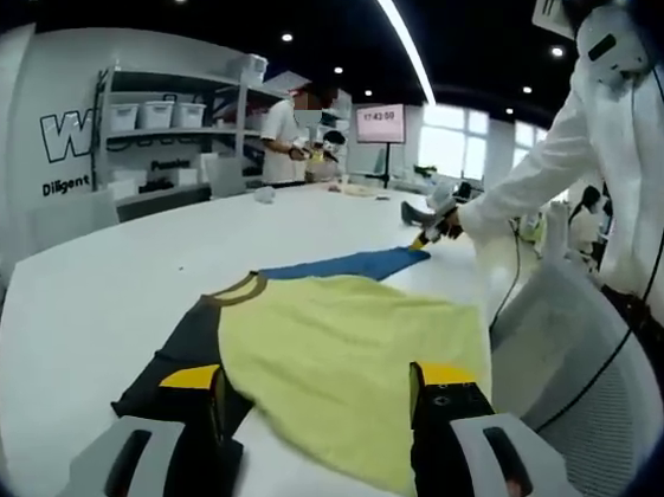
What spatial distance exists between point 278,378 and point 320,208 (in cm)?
89.8

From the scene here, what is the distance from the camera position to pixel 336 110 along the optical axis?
4400 millimetres

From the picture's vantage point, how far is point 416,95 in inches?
183.75

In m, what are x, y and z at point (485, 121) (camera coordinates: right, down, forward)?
(3.374, -2.762, 4.184)

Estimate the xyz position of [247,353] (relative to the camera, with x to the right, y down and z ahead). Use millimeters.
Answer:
(-102, 129, 277)

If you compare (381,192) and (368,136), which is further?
(368,136)

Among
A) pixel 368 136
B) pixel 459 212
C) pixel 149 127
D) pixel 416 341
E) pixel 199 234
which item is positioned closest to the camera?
pixel 416 341

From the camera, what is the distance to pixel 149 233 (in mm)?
647

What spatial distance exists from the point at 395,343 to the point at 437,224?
0.385 m

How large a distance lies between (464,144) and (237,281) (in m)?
5.651

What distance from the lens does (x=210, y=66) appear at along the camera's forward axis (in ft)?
7.492

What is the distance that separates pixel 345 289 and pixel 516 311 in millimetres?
311

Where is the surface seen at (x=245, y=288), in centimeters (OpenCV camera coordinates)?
(-15.2, 7.0, 42.0)

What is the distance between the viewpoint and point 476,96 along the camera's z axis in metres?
3.704

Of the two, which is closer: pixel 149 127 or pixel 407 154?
pixel 149 127

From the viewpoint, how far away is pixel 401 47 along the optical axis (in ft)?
9.417

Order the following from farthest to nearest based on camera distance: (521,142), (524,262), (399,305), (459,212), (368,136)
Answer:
(521,142), (524,262), (368,136), (459,212), (399,305)

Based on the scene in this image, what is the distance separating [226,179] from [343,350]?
7.495 ft

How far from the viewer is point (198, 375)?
0.291 ft

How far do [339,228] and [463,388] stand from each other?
75.2 centimetres

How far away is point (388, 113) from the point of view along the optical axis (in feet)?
6.258

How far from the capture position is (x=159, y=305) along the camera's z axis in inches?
13.19

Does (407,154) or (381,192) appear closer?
(381,192)
